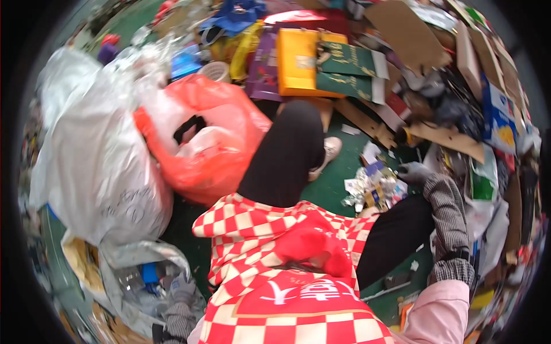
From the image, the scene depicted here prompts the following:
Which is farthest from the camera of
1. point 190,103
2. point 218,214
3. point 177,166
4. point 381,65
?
point 381,65

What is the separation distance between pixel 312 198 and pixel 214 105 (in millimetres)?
548

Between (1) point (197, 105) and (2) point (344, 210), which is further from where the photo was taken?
(2) point (344, 210)

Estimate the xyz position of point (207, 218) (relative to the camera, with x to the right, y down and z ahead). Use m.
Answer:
(-0.183, 0.103, 0.374)

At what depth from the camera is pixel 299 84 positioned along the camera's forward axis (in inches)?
26.74

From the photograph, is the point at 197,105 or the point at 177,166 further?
the point at 197,105

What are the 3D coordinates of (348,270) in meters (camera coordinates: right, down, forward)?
(0.125, 0.191, 0.297)

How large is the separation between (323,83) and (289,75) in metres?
0.153

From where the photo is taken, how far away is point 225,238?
35.5 cm

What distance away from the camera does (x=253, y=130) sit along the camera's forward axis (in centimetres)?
49.6

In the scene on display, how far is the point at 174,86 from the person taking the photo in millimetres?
530

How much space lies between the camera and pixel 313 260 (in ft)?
0.986

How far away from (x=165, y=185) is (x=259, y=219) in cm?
54.1

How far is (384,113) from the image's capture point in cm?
78.9

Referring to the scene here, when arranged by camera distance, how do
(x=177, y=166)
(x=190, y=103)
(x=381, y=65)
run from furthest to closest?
(x=381, y=65)
(x=190, y=103)
(x=177, y=166)

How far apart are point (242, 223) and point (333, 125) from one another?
681 mm

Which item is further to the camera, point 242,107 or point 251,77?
point 251,77

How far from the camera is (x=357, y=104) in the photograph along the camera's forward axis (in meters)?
0.823

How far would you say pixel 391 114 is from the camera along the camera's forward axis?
0.774m

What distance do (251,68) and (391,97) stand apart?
2.442ft

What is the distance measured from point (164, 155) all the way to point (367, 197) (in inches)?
32.60

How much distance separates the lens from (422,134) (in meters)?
0.708

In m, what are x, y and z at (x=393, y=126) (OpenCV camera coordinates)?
(0.574, -0.254, 0.793)
